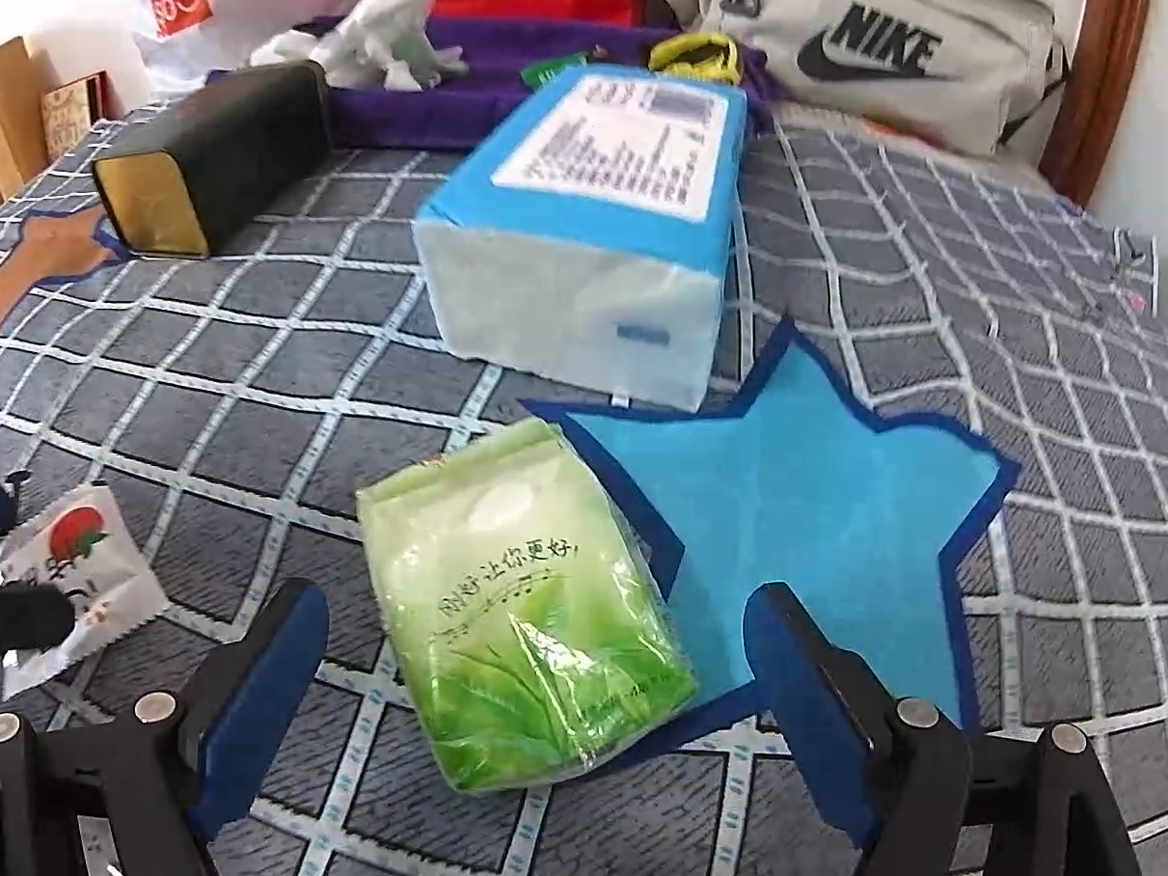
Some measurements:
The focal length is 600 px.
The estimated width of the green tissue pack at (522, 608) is 54 mm.
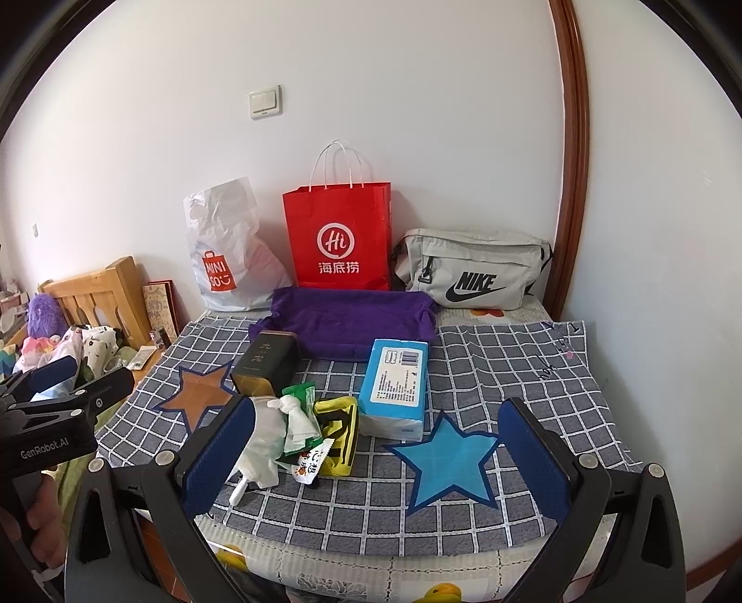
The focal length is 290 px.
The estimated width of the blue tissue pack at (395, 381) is 88 mm.
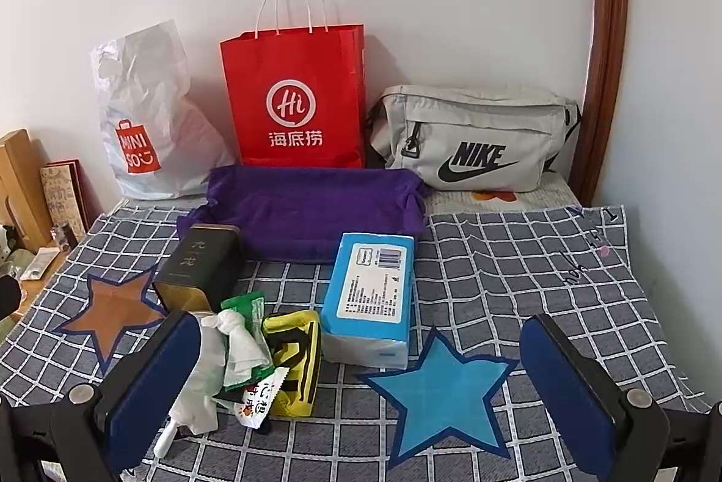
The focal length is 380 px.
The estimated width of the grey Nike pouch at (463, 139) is 176 mm.
